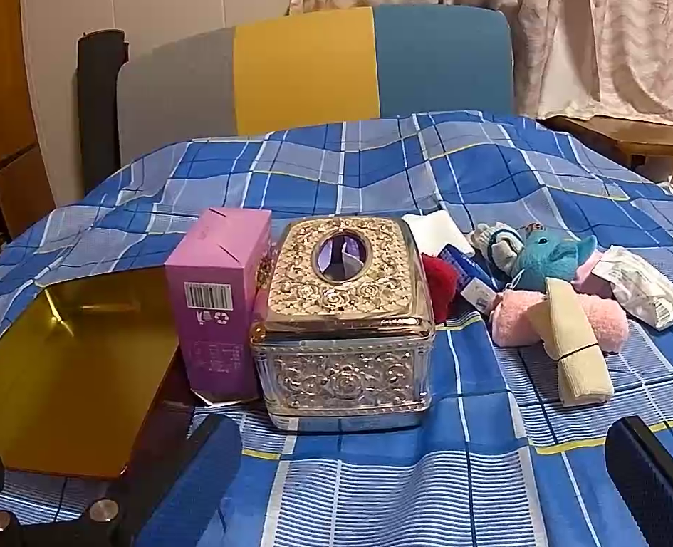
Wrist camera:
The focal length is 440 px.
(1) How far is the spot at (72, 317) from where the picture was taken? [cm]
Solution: 50.8 centimetres
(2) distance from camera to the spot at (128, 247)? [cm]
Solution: 67.4 centimetres
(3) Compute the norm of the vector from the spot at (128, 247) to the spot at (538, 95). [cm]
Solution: 118.1 centimetres
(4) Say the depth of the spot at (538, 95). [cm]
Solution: 116.2 centimetres
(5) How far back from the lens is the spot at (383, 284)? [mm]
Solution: 294 millimetres
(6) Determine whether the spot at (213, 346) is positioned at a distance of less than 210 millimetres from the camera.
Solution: no
